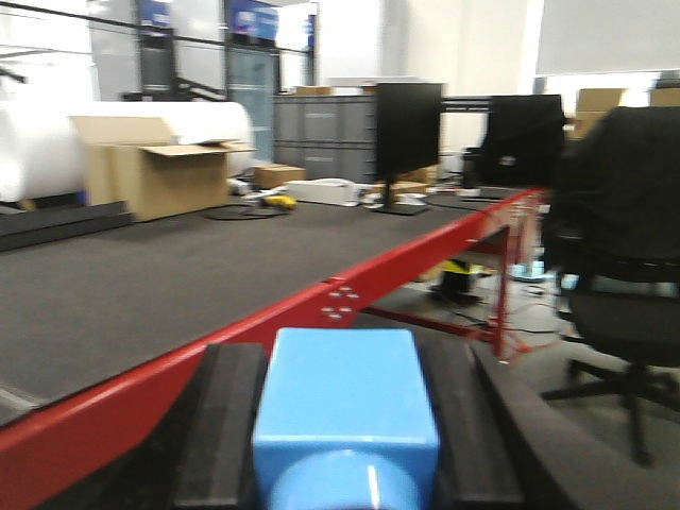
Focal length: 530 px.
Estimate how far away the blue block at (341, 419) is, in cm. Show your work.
Real size: about 2.9 cm
Opposite edges: (256, 419), (432, 419)
Size in pixels = 432 - 256 = 176 px
Distance = focal length * real size / size in pixels = 530 * 2.9 / 176 = 8.7 cm
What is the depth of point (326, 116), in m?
2.351
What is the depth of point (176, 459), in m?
0.082
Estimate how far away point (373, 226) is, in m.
1.630
